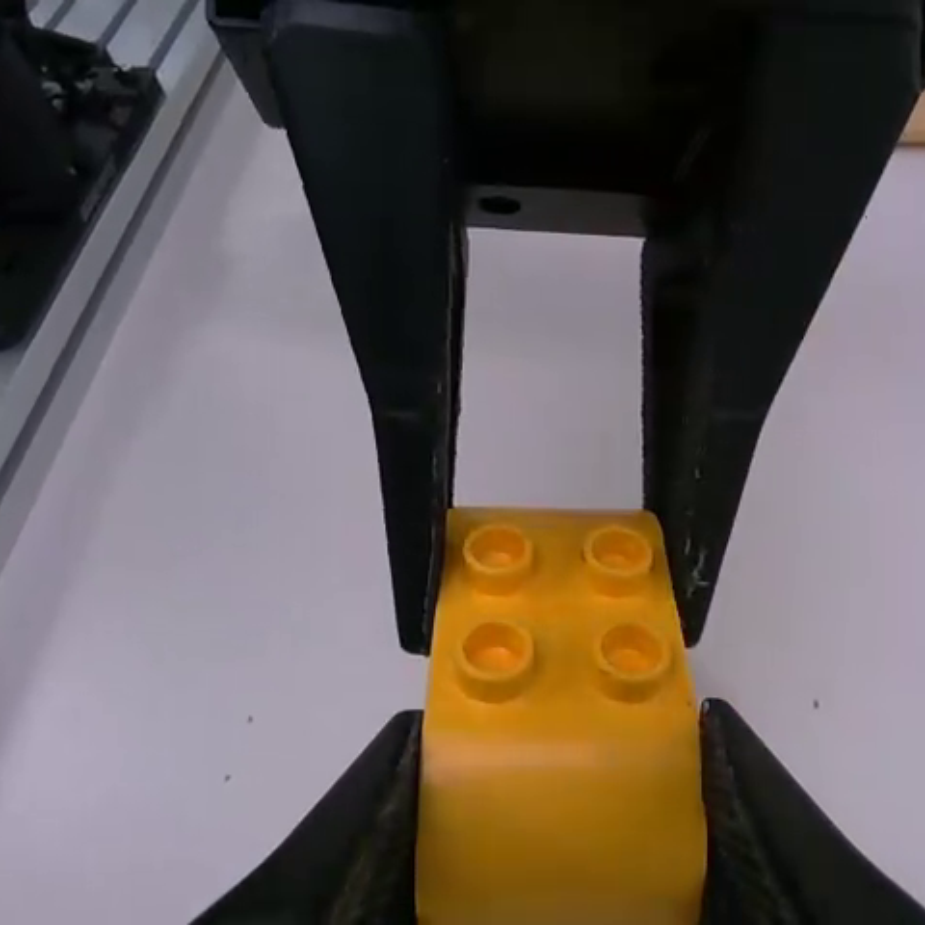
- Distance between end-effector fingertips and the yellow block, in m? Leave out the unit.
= 0.011
